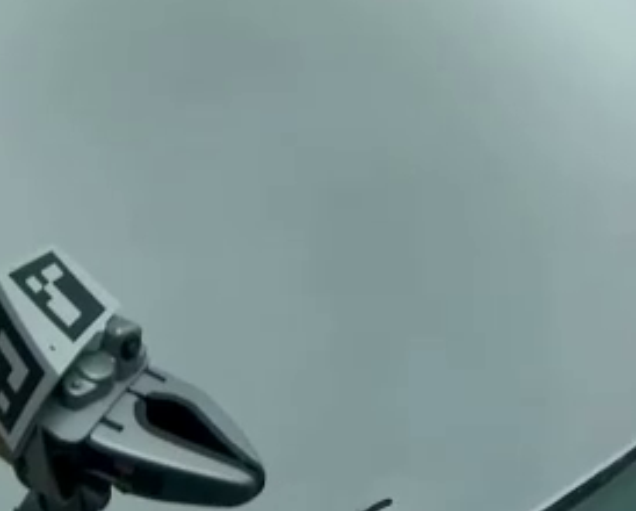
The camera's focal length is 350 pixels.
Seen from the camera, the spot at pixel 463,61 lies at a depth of 751 millimeters.
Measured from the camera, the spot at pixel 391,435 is 681 millimeters away.
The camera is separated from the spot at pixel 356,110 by 704 millimeters.
